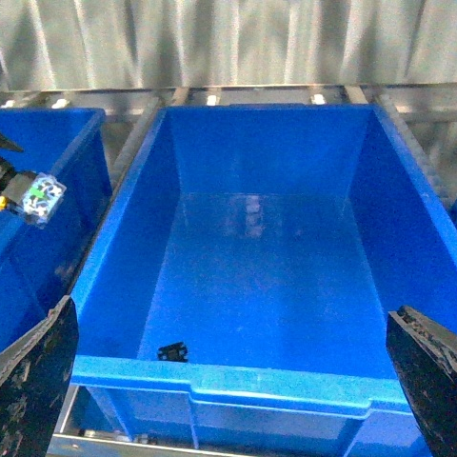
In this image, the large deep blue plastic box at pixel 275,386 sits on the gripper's right.
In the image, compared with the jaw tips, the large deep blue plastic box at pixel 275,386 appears lower.
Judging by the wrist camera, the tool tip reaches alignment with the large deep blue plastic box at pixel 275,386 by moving down.
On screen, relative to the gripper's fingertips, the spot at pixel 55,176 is higher.
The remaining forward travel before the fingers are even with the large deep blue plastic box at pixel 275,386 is 9.5 cm.
